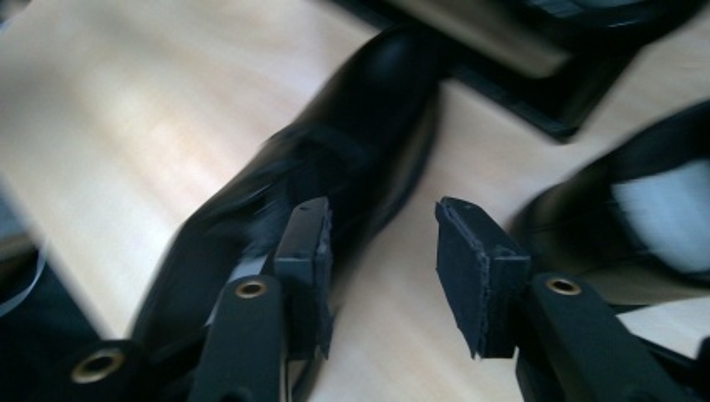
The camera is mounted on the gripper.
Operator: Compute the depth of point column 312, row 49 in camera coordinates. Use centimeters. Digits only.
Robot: 31
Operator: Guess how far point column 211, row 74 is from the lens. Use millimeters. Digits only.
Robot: 317
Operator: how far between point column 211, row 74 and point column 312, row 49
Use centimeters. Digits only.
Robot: 9
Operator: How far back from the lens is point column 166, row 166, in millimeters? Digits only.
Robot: 292
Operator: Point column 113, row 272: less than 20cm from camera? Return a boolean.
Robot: false
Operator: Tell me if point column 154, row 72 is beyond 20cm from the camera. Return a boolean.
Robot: true
